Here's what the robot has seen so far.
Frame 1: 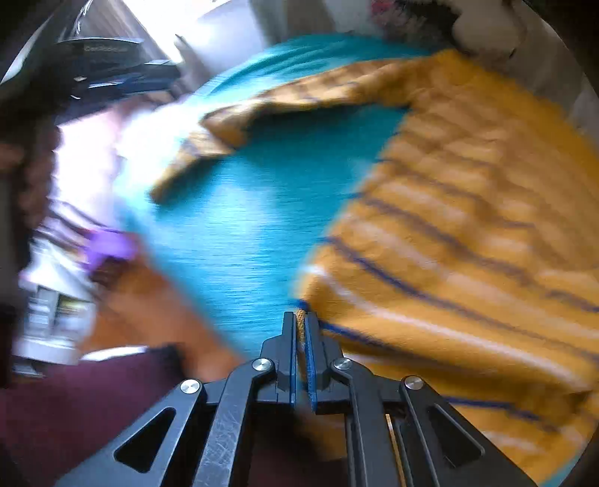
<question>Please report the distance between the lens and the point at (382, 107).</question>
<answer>approx. 20.3 cm</answer>
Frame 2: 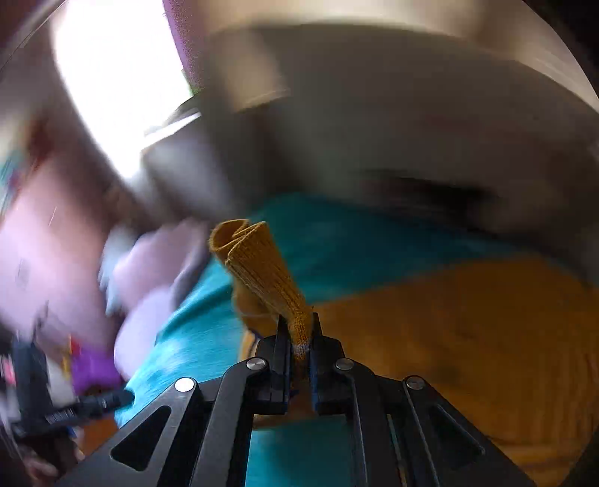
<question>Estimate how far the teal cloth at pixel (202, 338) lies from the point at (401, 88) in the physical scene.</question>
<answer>approx. 30.2 cm</answer>
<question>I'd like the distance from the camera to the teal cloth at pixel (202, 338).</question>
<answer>approx. 23.1 cm</answer>
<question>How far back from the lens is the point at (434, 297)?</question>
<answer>approx. 20.1 cm</answer>
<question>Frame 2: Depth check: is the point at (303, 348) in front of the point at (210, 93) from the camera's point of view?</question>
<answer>yes</answer>
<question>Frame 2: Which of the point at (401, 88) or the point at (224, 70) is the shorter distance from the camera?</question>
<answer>the point at (401, 88)</answer>
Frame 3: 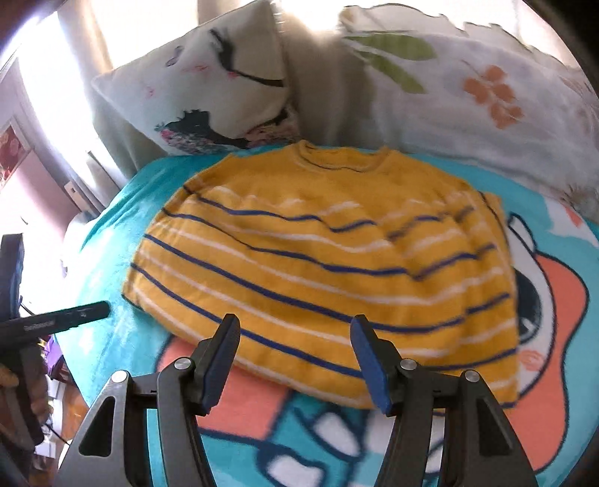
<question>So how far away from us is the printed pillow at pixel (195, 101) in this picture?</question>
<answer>approx. 24.8 cm</answer>
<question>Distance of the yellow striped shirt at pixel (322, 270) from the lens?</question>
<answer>approx. 18.7 cm</answer>
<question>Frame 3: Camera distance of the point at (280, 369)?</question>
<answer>approx. 15.3 cm</answer>
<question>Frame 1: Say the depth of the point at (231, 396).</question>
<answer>approx. 6.1 cm</answer>
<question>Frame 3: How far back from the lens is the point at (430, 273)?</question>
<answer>approx. 15.9 cm</answer>
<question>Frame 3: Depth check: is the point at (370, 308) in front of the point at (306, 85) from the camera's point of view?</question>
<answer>yes</answer>
